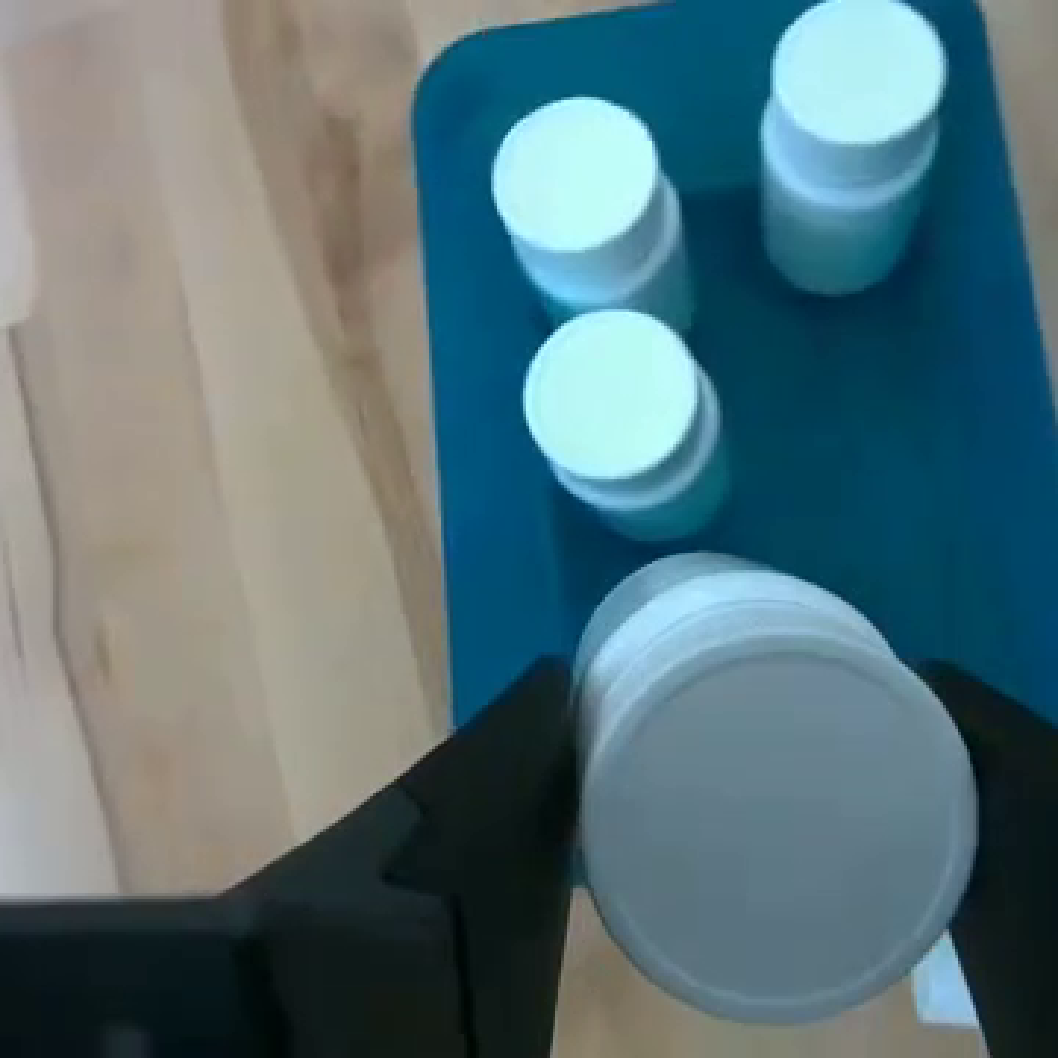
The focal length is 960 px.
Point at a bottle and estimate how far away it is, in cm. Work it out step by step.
Pixel: (859, 63)
Endpoints: (762, 146), (936, 146)
Size in the image = 936 - 762 = 174 px
Actual size ~ 3.8 cm
Distance from the camera = focal length * actual size / size in the image = 960 * 3.8 / 174 = 21.0 cm
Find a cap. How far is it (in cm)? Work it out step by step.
Pixel: (780, 803)
Endpoints: (583, 814), (974, 814)
Size in the image = 974 - 583 = 391 px
Actual size ~ 3.3 cm
Distance from the camera = focal length * actual size / size in the image = 960 * 3.3 / 391 = 8.1 cm
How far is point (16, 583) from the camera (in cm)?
27.7
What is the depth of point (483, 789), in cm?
7.4
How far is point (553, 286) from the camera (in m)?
0.211
